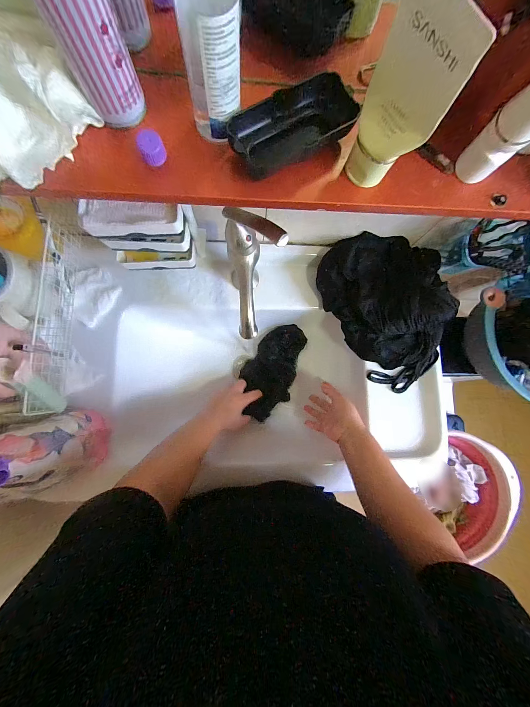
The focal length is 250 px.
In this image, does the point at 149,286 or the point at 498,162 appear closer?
the point at 498,162

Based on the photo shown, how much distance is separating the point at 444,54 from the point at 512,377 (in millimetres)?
597

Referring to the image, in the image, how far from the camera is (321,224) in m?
0.479

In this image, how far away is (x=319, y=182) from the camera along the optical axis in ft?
0.815

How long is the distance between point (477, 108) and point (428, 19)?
0.126 meters

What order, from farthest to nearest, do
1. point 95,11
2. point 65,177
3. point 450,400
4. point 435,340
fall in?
point 450,400, point 435,340, point 65,177, point 95,11

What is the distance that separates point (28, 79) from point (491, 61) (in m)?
0.348

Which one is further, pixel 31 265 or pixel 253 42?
pixel 31 265

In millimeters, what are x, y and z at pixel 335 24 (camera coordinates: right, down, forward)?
(64, -298, 230)

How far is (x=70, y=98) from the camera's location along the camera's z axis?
0.197m

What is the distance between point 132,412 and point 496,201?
23.93 inches

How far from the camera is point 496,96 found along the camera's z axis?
210 mm

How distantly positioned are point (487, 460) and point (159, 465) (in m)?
0.927

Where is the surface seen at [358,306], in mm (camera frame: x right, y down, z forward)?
(175, -89, 477)

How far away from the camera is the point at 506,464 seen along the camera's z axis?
2.417ft

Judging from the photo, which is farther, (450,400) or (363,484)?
(450,400)

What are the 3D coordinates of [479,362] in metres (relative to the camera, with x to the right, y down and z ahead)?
(0.513, 0.021, 0.605)

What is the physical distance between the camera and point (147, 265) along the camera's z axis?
1.398 feet

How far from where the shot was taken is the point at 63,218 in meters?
0.377

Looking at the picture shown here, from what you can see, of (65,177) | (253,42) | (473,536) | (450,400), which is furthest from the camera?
(450,400)

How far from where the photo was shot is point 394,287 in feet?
1.451

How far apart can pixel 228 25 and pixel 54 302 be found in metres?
0.387

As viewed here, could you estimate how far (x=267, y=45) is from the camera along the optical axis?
237 millimetres
